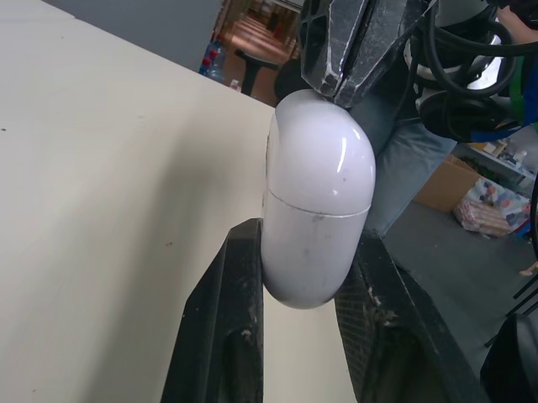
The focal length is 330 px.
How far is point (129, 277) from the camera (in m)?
0.171
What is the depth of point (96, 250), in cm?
17.5
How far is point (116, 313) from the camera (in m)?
0.152
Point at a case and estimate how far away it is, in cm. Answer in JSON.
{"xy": [319, 222], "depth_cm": 6.1}
